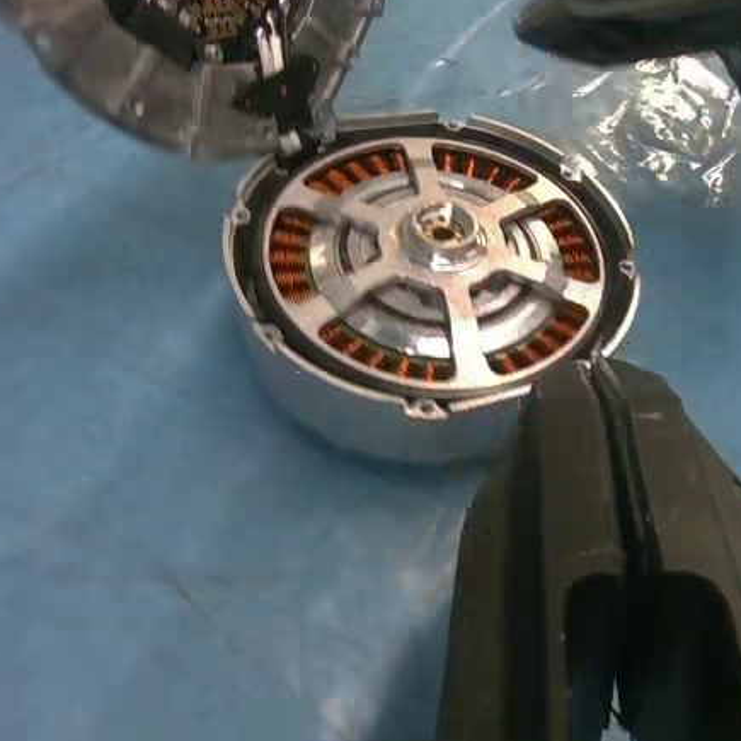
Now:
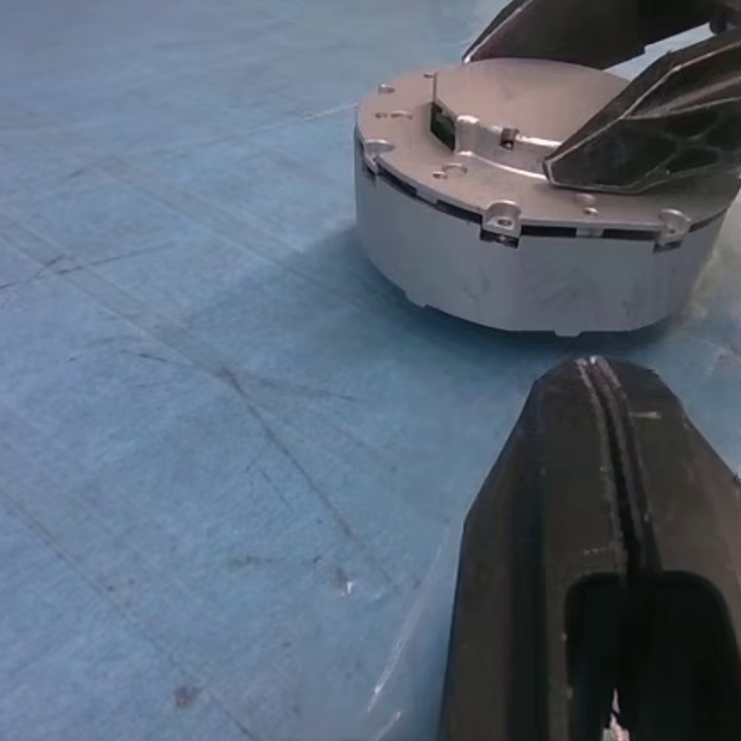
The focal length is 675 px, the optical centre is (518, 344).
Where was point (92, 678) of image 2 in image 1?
out of view
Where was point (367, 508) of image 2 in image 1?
[358, 716]
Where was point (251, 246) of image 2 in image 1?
[128, 366]
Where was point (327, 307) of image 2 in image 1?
[245, 448]
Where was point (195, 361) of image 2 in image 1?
[123, 568]
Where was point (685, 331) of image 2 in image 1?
hidden
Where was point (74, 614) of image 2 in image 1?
out of view
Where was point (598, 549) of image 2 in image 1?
on the gripper
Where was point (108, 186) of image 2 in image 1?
out of view
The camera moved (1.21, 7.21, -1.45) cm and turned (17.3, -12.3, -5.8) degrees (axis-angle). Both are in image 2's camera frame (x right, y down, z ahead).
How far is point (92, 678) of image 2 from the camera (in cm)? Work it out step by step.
In image 1: out of view, so can't triangulate
Estimated depth ~ 8.8 cm
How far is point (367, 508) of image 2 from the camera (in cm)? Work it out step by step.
In image 1: (358, 716)
Lens distortion: small
With the camera's turn undone = (358, 716) rotated by (-17.3, 12.3, 5.8) degrees = (430, 1006)
Disparity in y = 1006 - 508 = 498 px
Pixels from centre = 1006 - 344 = 662 px
Depth = (focal length * move down - pixels from centre * move ahead) / disparity = (675 * 7.21 - 662 * (-1.45)) / 498 = (4866.75 - (-959.9)) / 498 = 5826.65 / 498 = 11.7 cm
